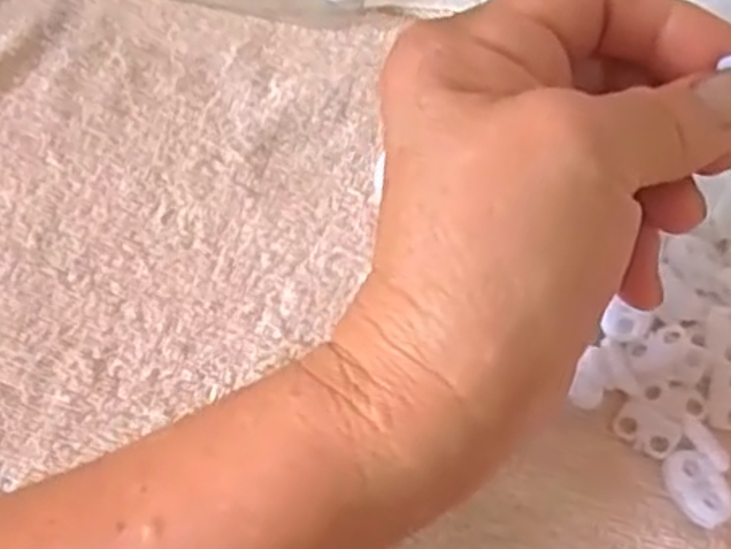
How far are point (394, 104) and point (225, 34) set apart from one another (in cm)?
16.8

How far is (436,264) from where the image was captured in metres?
0.19

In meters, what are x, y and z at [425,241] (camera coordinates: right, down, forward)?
(0.012, -0.007, 0.194)

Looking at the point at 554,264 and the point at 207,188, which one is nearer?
the point at 554,264

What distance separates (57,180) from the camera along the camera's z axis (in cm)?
32.1

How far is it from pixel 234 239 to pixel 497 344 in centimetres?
14.3

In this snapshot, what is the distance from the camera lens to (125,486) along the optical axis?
202mm

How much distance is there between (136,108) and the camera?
1.102ft

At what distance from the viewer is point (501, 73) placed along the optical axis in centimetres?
19.9

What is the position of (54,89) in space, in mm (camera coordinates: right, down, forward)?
(-115, -68, 340)

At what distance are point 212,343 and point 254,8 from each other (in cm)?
14.1

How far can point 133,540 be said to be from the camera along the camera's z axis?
0.20 meters

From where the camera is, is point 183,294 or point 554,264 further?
point 183,294

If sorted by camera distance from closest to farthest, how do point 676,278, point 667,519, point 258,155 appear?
point 667,519 < point 676,278 < point 258,155

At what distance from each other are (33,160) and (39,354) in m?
0.08

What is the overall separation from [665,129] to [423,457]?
0.09m

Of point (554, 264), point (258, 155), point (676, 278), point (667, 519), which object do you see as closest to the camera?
point (554, 264)

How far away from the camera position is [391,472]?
0.20 m

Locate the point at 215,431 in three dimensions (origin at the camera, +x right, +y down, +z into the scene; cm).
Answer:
(-3.3, 3.5, 20.2)

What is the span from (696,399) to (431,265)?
0.13m

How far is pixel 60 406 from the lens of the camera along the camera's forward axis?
0.920ft

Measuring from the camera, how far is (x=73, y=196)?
0.32 meters

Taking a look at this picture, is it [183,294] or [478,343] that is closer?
[478,343]
